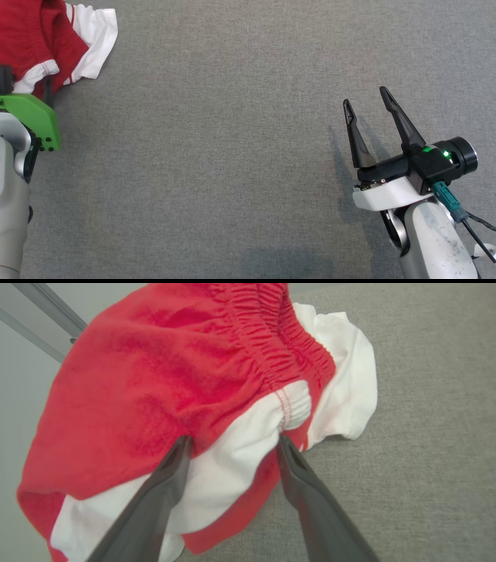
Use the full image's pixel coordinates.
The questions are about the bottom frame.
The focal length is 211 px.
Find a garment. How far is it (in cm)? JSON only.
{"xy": [166, 376], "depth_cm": 9.9}
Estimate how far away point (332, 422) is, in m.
0.121
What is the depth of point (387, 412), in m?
0.130
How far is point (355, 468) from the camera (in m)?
0.123
